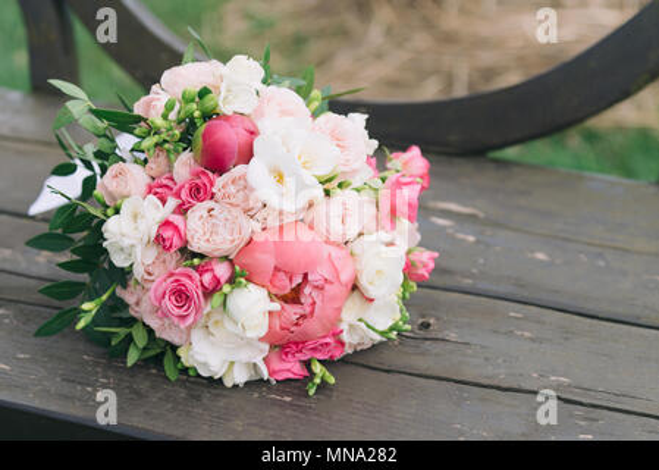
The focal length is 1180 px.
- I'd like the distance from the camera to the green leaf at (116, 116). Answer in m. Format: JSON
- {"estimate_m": 0.870}
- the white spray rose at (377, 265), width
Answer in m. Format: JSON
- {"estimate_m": 0.046}
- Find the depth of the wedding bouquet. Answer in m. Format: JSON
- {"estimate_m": 0.842}
